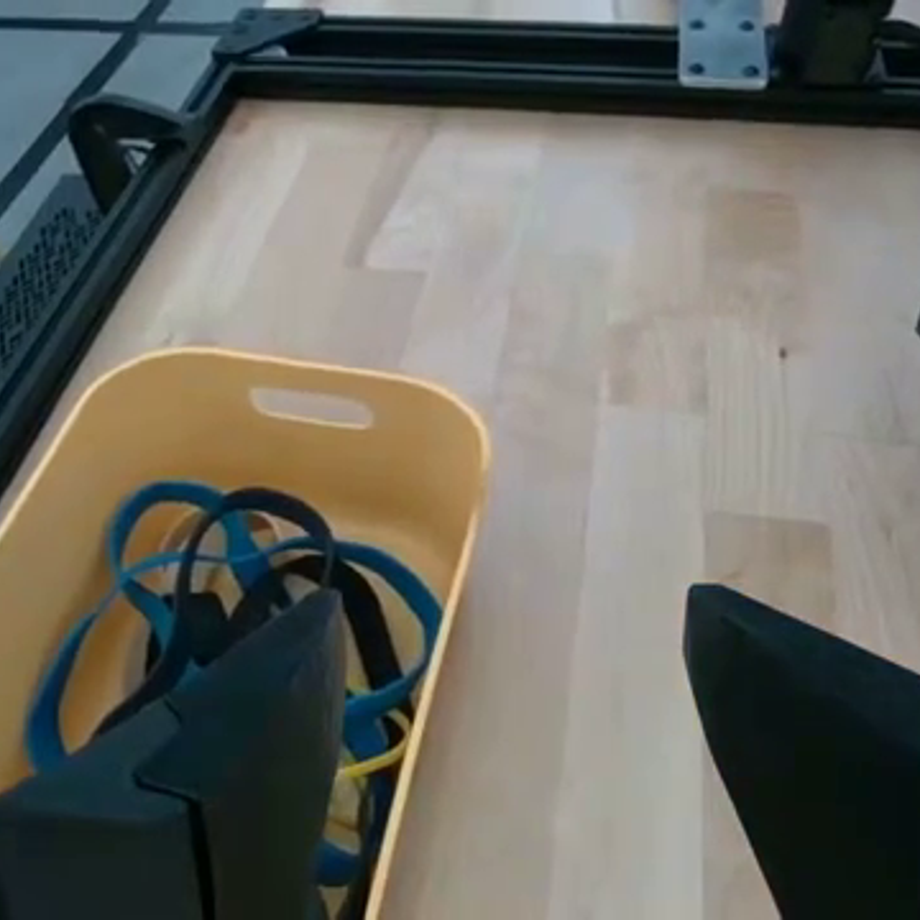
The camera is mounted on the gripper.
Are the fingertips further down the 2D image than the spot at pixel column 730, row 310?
yes

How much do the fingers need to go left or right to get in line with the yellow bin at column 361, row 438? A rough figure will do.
left by 37 millimetres

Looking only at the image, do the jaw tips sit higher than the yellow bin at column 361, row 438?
no

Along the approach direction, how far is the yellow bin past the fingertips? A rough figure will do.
roughly 191 millimetres

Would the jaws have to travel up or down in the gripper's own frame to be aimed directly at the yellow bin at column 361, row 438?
down

